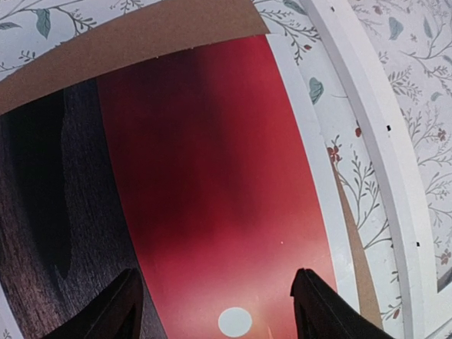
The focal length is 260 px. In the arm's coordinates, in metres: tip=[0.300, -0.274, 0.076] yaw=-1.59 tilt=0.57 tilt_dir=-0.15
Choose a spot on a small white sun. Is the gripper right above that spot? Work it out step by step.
Small white sun: pixel (234, 320)
Where the gripper would land: (209, 243)
Gap right in the picture: about 0.017 m
Gap up in the picture: about -0.060 m
Picture right, in the arm's axes = (cos(yaw), sin(yaw)) = (cos(-1.59), sin(-1.59)) = (-0.019, -1.000)
Picture up, in the arm's axes = (-sin(yaw), cos(yaw)) = (1.000, -0.019)
Move = gap right * picture right + gap up * picture up = 0.017 * (-0.019, -1.000) + (-0.060) * (1.000, -0.019) = (-0.060, -0.016) m
Target = tip + move = (0.300, -0.274) + (-0.060, -0.016) = (0.240, -0.290) m
Length of the move = sqrt((-0.060)^2 + (-0.016)^2) = 0.062 m
Lined up (within 0.02 m)? 0.062 >= 0.02, so no
